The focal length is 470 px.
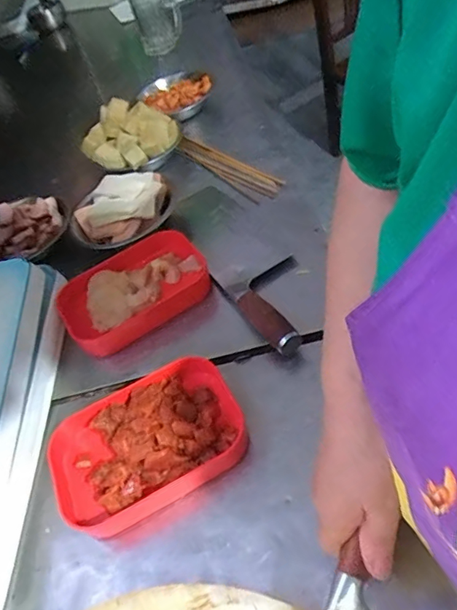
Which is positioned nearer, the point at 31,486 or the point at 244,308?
the point at 31,486

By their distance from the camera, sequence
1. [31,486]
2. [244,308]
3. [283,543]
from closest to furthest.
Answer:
[283,543]
[31,486]
[244,308]

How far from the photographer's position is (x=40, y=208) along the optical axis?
763 millimetres

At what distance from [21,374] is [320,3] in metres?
1.86

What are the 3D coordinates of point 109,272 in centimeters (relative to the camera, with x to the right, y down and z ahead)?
(-16.1, -4.4, 63.7)

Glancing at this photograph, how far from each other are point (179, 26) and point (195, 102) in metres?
0.43

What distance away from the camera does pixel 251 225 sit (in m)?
0.67

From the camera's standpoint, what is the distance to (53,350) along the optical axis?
0.59m

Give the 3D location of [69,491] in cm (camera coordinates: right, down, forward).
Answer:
(-15.8, 18.5, 47.1)

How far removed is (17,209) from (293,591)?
0.68 m

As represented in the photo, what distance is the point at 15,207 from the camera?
790 millimetres

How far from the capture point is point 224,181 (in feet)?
2.54

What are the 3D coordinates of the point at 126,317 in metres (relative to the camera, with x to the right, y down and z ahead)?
(-0.125, 0.015, 0.583)

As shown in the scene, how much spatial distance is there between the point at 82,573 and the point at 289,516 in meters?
0.20

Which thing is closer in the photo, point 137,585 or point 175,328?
point 137,585

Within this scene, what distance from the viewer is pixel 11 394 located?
0.51 metres

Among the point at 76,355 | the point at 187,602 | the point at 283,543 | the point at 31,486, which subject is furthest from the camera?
the point at 76,355

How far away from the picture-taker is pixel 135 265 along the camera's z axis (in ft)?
2.18

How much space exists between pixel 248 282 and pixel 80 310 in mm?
224

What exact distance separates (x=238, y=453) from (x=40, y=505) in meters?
0.21

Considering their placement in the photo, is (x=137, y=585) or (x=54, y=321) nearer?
(x=137, y=585)

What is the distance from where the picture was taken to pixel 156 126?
80.8 cm

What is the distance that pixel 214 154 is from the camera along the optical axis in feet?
2.67
